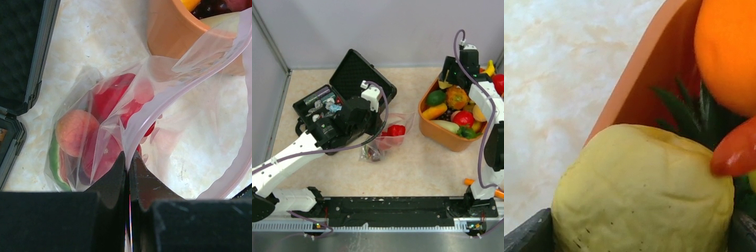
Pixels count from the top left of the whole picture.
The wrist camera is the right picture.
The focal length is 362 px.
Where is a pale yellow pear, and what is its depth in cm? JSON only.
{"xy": [633, 182], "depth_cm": 11.8}
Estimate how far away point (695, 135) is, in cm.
18.5
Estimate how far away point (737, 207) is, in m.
0.175
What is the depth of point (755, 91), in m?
0.145
